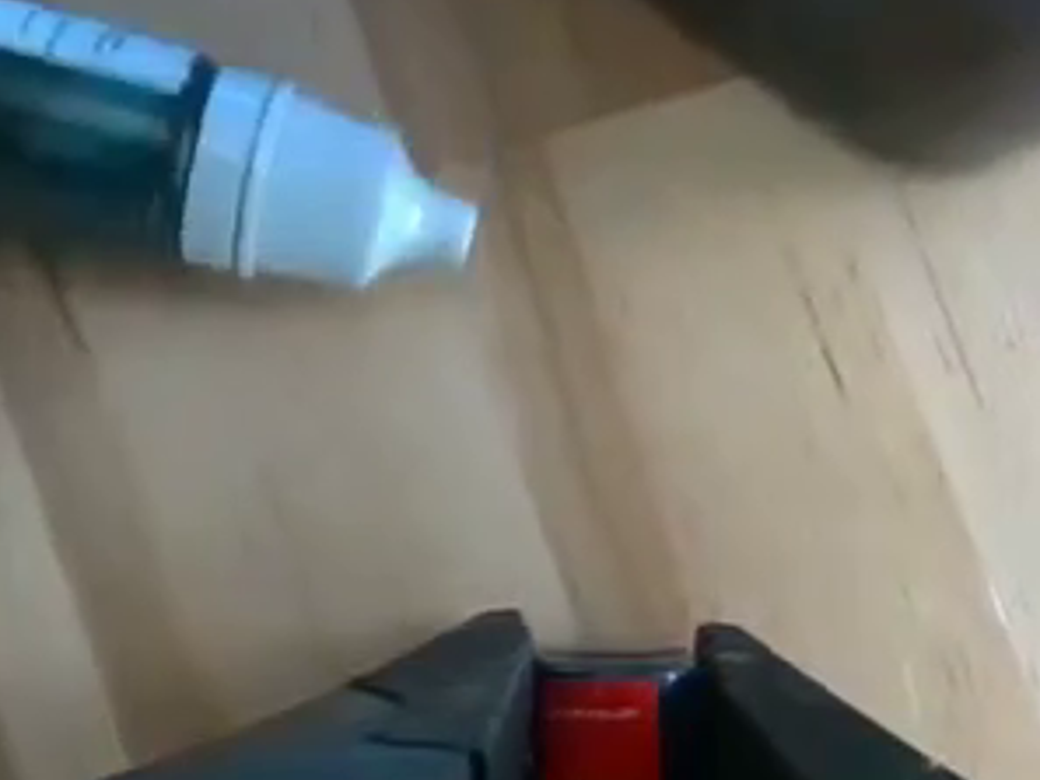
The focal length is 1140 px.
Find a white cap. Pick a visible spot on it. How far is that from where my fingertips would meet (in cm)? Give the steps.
Where the fingertips would meet: pixel (619, 663), depth: about 10.9 cm
White cap: pixel (316, 208), depth: about 9.6 cm
Ahead = object depth - fingertip depth = 9.6 - 10.9 = -1.3 cm
Right of the fingertips: about -2.7 cm
Down from the fingertips: about -4.1 cm
Distance = sqrt(ahead^2 + right^2 + down^2) = sqrt((-1.3)^2 + (-2.7)^2 + (-4.1)^2) = 5.1 cm
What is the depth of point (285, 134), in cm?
9.4
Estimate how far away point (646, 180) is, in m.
0.106
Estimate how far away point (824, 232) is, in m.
0.110
